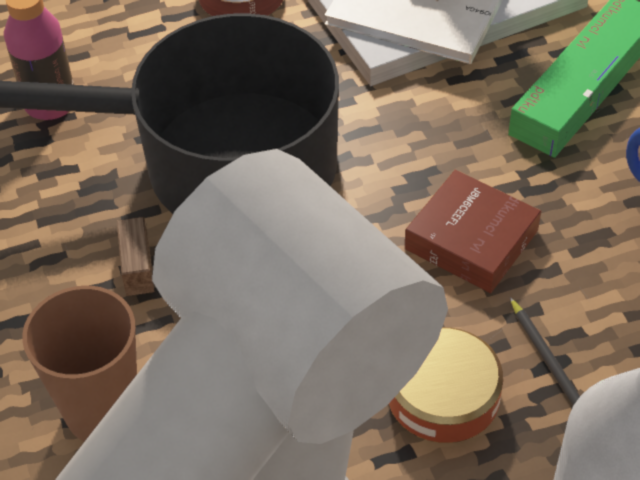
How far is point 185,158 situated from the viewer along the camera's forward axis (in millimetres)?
1037

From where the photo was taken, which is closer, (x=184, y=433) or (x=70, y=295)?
(x=184, y=433)

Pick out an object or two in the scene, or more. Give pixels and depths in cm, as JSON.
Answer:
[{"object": "block", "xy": [135, 256], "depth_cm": 105.1}, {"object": "cup", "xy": [81, 347], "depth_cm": 97.7}]

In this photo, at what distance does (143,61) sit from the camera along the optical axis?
109.8 cm

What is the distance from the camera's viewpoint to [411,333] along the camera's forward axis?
58.1 cm

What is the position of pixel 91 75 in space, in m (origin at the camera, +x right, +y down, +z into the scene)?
(-0.212, -0.153, 1.225)

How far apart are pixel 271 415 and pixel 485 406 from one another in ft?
1.346

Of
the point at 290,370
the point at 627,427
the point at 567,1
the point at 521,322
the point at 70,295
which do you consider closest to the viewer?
the point at 290,370

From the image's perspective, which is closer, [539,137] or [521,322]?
[521,322]

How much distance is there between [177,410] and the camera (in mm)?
566

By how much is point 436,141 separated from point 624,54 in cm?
18.7

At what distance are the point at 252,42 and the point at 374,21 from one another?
126 mm

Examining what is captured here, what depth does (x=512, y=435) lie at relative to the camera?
97.7 cm

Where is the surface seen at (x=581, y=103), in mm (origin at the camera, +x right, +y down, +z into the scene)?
(226, -118, 1141)

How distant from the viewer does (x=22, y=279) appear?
42.44 inches

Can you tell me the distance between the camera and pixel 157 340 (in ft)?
3.404

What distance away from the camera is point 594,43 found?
1.187 m

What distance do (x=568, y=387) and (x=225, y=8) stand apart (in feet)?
1.639
